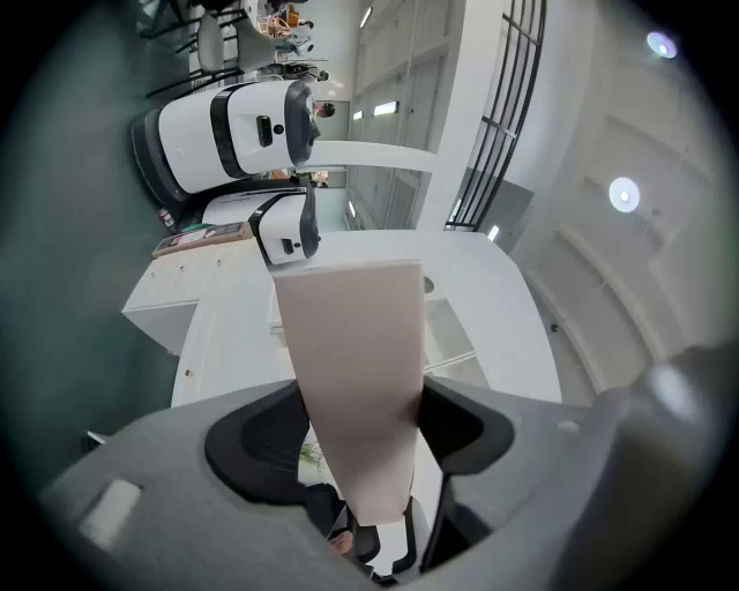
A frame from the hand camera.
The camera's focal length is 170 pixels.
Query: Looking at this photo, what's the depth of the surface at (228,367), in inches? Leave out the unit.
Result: 20.0
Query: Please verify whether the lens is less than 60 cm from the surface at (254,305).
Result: No
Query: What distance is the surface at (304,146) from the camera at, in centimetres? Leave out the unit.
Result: 82.4
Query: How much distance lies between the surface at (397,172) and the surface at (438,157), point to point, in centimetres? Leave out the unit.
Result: 111.4
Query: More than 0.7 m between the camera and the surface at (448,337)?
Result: Yes
